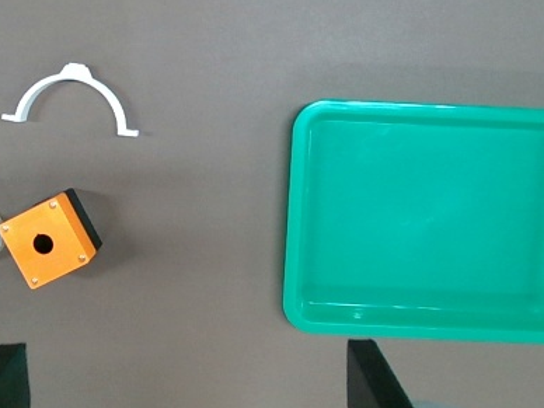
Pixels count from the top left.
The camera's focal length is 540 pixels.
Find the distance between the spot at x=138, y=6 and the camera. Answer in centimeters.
I'd say 57.0cm.
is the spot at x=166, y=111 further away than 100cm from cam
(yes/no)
no
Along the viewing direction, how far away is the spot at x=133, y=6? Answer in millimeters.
About 570mm from the camera.
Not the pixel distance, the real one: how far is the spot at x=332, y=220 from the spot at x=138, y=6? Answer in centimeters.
Estimated: 32.6cm.
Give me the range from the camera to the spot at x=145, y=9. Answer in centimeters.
It's about 57.1cm away.
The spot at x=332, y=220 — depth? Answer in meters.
0.636m, roughly.
